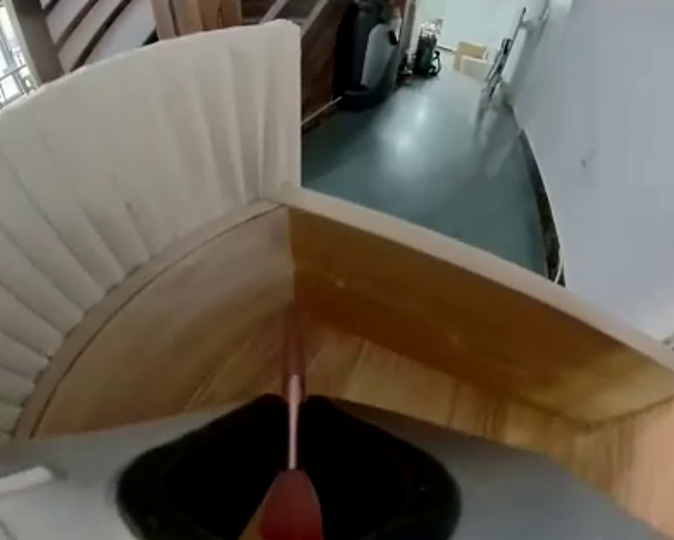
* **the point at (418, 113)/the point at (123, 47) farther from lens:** The point at (418, 113).
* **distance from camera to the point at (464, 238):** 1.2 metres.
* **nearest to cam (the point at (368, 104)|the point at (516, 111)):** The point at (368, 104).
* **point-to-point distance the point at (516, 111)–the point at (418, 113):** 1.4 metres.
